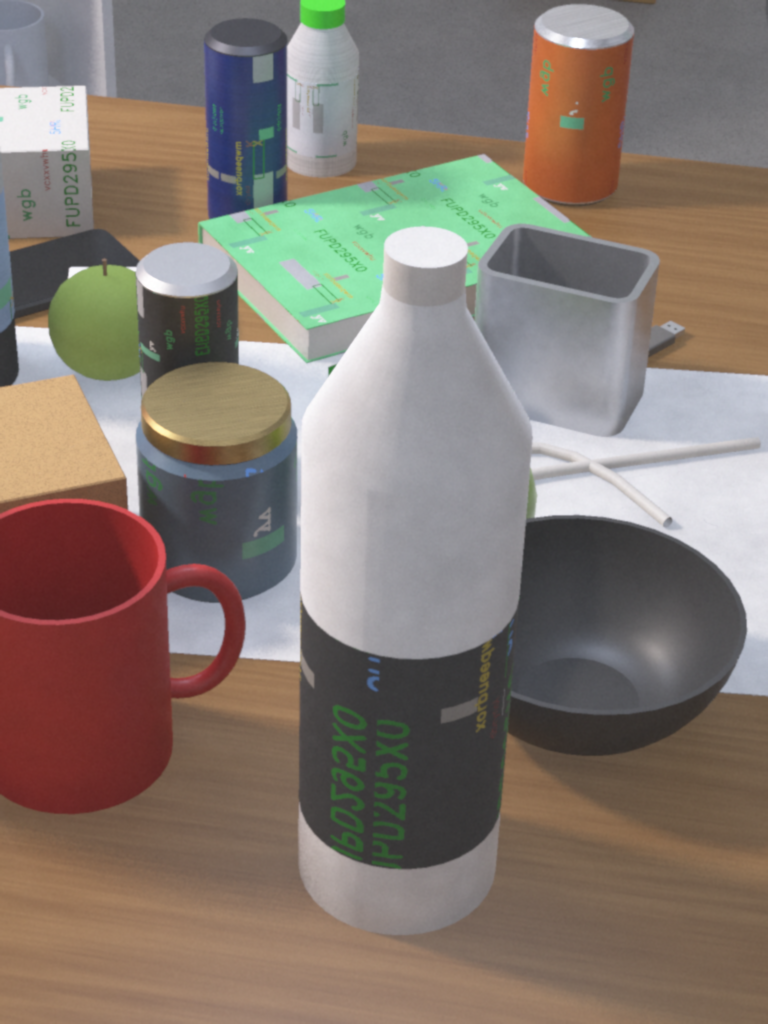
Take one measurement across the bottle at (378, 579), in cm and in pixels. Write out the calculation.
Physical span: about 8.5 cm
Endpoints: (301, 578), (519, 583)
Span in pixels = sqrt((519 - 301)^2 + (583 - 578)^2) = 218 px
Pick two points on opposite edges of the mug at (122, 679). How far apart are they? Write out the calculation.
Physical span: about 13.4 cm
Endpoints: (122, 802), (123, 508)
Span in pixels = sqrt((123 - 122)^2 + (802 - 508)^2) = 294 px
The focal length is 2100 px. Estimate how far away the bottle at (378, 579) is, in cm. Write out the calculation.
Distance = focal length * physical span / span in pixels = 2100 * 8.5 / 218 = 81.9 cm
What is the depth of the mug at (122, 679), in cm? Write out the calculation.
Distance = focal length * physical span / span in pixels = 2100 * 13.4 / 294 = 95.7 cm
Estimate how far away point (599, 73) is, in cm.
138.0
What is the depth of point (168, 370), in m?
1.101
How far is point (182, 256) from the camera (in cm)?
109.8
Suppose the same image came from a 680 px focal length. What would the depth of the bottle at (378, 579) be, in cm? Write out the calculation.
Distance = focal length * physical span / span in pixels = 680 * 8.5 / 218 = 26.5 cm
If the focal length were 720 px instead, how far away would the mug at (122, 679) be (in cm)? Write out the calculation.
Distance = focal length * physical span / span in pixels = 720 * 13.4 / 294 = 32.8 cm
